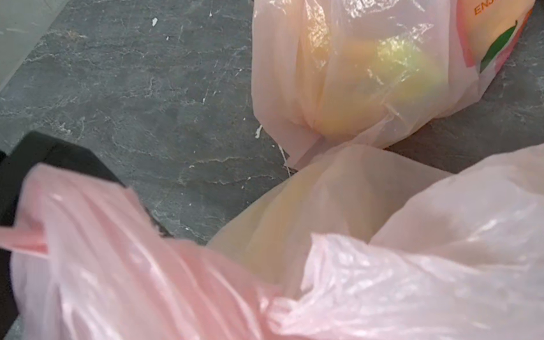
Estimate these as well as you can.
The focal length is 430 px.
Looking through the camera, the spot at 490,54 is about 30.6 cm away.
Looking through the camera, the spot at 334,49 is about 28.3 cm away.
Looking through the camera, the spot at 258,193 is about 38.1 cm away.
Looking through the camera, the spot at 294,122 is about 32.4 cm away.
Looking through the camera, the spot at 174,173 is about 42.2 cm away.
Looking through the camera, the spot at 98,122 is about 48.8 cm away.
